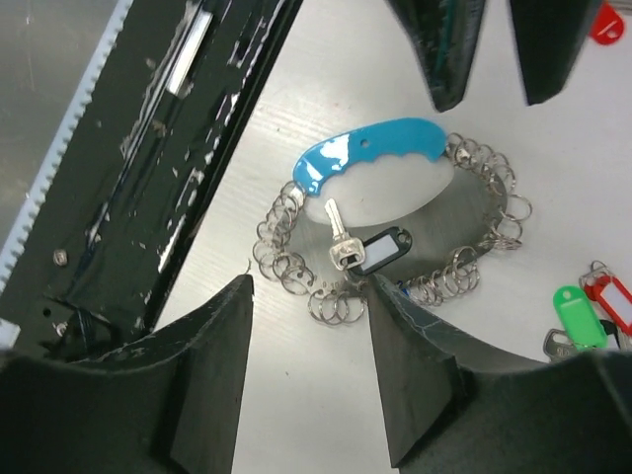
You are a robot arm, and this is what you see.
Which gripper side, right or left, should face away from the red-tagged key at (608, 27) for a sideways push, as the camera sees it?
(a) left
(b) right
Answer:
a
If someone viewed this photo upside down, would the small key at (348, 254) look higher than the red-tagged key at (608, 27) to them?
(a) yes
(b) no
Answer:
a
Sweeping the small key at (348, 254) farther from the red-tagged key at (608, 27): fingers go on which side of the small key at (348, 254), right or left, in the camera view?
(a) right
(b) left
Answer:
a
